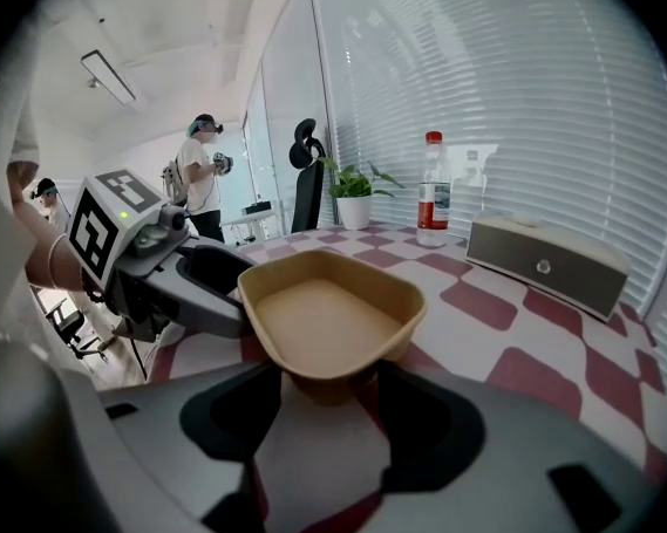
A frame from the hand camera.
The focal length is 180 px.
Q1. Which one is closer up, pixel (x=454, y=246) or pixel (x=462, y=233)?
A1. pixel (x=454, y=246)

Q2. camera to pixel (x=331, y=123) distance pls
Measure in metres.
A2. 0.686 meters

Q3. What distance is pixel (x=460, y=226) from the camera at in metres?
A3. 0.411 meters

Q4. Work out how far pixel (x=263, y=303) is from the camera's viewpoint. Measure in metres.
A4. 0.198 meters

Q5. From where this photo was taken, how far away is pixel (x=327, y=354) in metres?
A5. 0.117 meters

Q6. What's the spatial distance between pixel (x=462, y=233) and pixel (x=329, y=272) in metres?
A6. 0.407 meters

